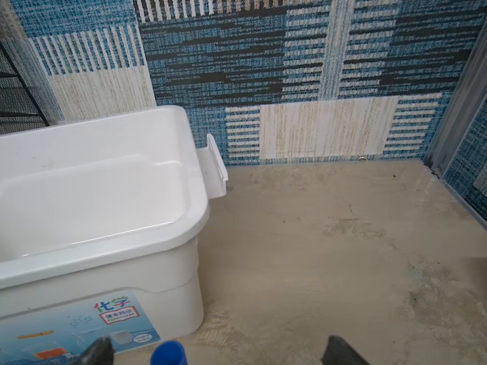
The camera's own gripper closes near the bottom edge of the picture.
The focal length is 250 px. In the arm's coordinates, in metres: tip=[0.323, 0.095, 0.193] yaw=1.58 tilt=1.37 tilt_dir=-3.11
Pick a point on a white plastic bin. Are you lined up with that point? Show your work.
White plastic bin: pixel (42, 264)
Spot straight below the gripper: below the picture
Gap right in the picture: about -0.104 m
Gap up in the picture: about 0.055 m
Picture right, in the arm's axes = (cos(yaw), sin(yaw)) = (cos(1.58), sin(1.58)) = (-0.009, 1.000)
Picture up, in the arm's axes = (-sin(yaw), cos(yaw)) = (-1.000, -0.009)
Move = gap right * picture right + gap up * picture up = -0.104 * (-0.009, 1.000) + 0.055 * (-1.000, -0.009) = (-0.054, -0.104) m
Goal = tip + move = (0.323, 0.095) + (-0.054, -0.104) = (0.269, -0.009) m
Length of the move = sqrt((-0.054)^2 + (-0.104)^2) = 0.117 m
Lined up (within 0.02 m)? 0.117 >= 0.02, so no
